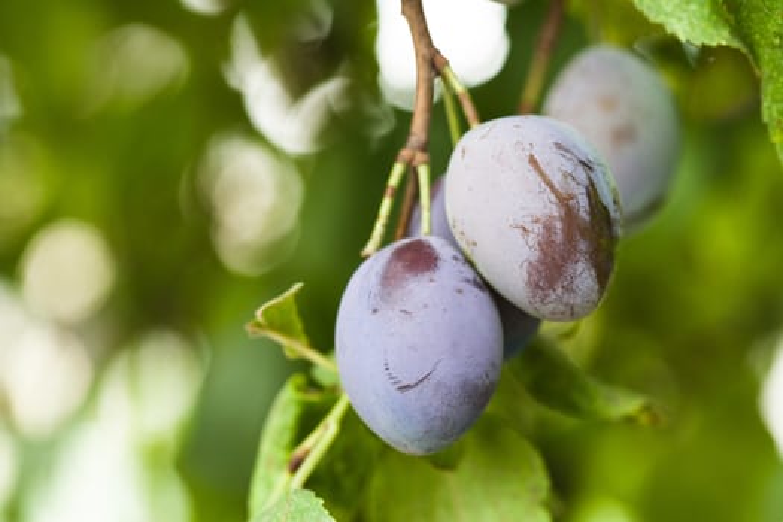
The breadth of the plum with brown blemish at pixel (418,343) is about 0.03 m.
The distance from the green leaf at pixel (577,388) to the plum with brown blemish at pixel (418,343) is 0.09 m.
In this image, the depth of the green leaf at pixel (577,388) is roughly 0.39 m.
